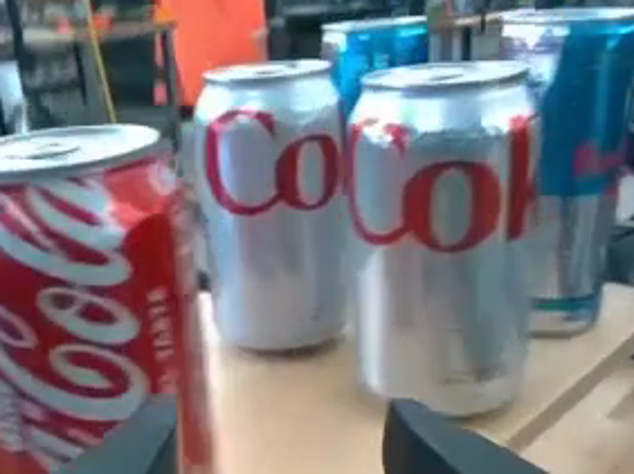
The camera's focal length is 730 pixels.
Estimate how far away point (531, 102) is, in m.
0.236
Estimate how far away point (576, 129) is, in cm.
28.4
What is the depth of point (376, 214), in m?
0.249
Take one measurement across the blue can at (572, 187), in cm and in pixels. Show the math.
Actual size ≈ 13.4 cm
Edge pixels: (572, 10), (572, 333)
Size in pixels = 333 - 10 = 323 px
